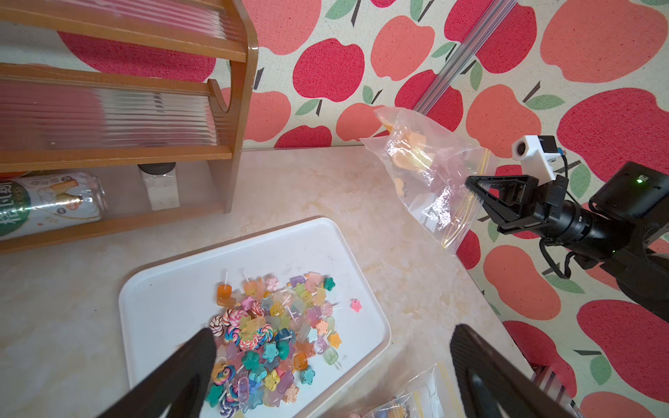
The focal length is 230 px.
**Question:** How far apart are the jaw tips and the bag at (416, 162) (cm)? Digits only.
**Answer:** 31.4

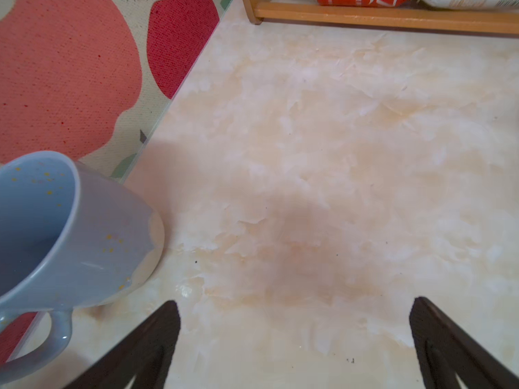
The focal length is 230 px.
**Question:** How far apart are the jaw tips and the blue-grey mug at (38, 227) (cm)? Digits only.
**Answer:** 21.4

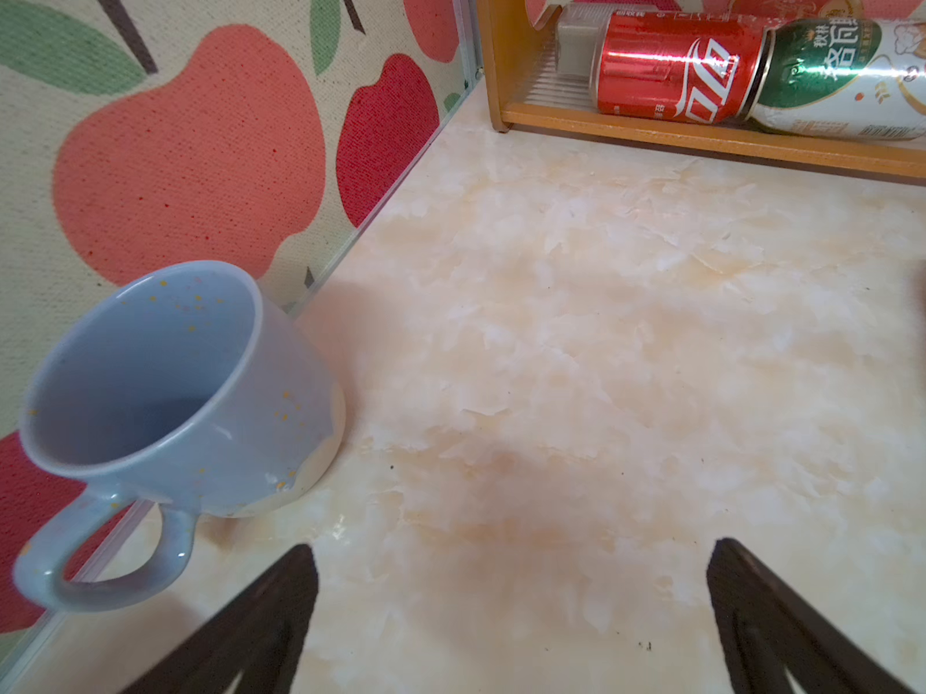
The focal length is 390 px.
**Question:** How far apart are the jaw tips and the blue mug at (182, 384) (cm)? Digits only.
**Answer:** 20.3

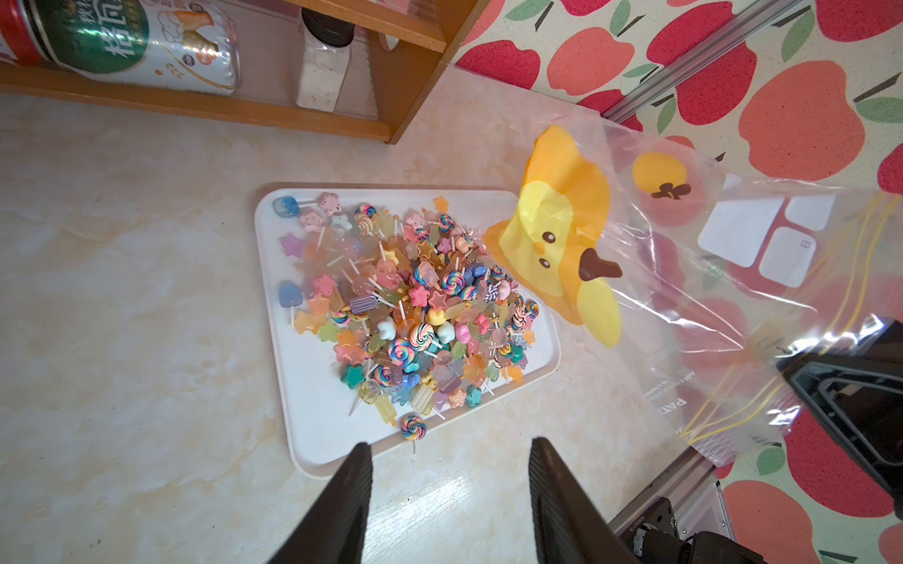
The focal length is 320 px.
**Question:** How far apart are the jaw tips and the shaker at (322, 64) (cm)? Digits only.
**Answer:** 32.8

